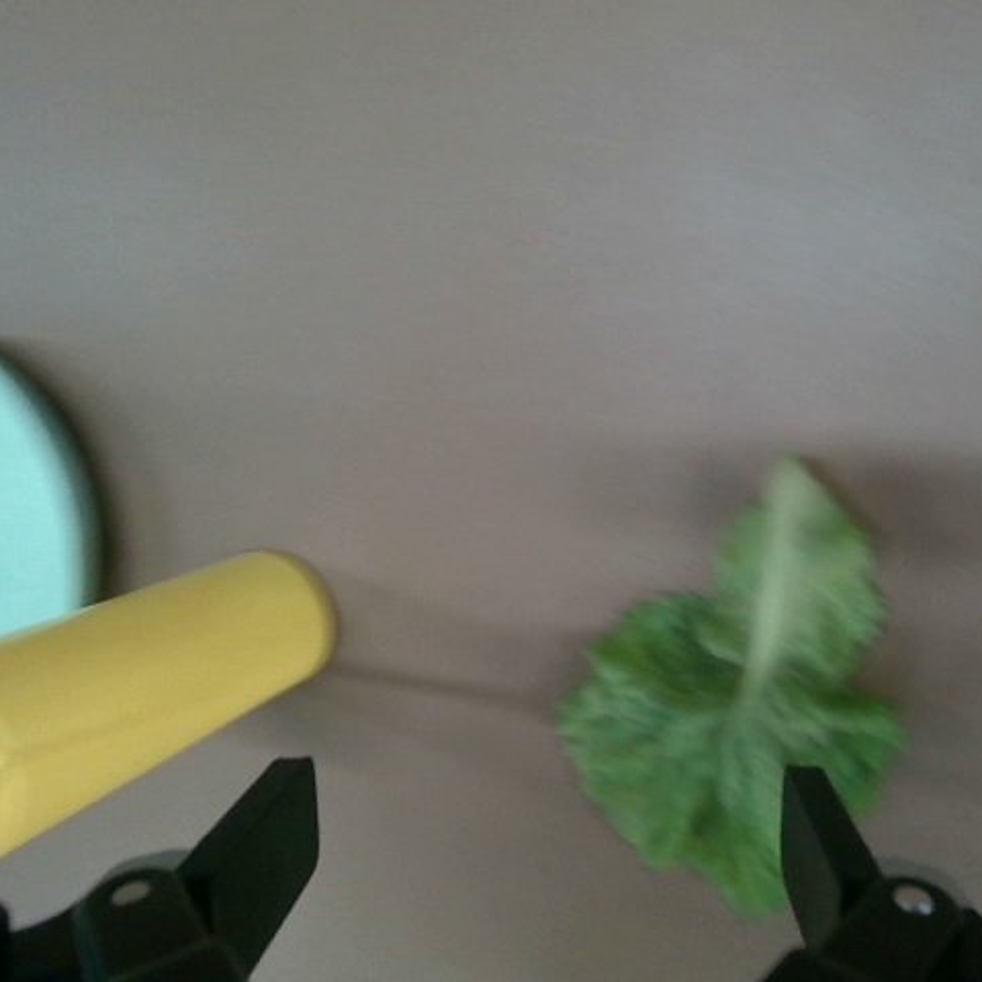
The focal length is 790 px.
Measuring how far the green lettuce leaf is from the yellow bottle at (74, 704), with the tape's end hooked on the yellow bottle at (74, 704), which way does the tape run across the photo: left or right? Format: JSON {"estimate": "right"}
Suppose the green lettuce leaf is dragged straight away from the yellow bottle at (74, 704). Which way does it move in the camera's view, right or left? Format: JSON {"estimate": "right"}
